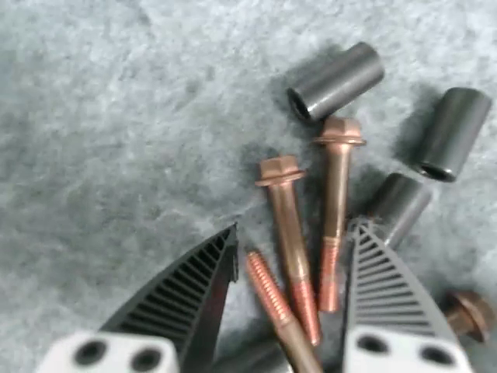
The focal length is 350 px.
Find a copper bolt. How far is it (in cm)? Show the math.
Position in the image: (471, 316)
Edges: (464, 334), (477, 293)
Size in pixels = sqrt((477 - 464)^2 + (334 - 293)^2) = 43 px
Actual size: about 1.6 cm
Depth = focal length * actual size / size in pixels = 350 * 1.6 / 43 = 13.0 cm
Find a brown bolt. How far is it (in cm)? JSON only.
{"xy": [289, 330], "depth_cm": 12.9}
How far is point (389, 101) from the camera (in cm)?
14.4
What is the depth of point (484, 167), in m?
0.144
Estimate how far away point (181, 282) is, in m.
0.103
